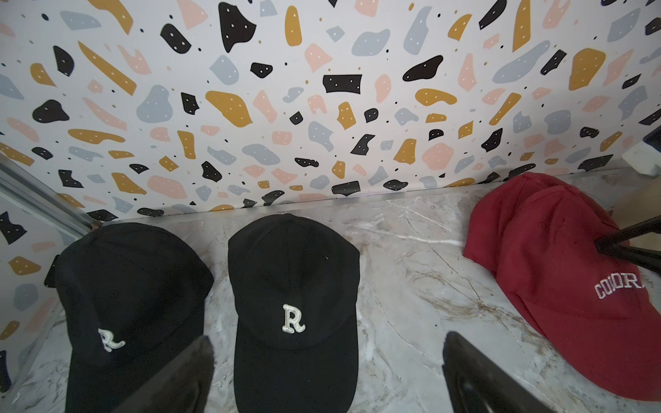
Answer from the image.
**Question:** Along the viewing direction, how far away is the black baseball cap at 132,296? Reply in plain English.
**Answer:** From the lens, the black baseball cap at 132,296 is about 0.279 meters away.

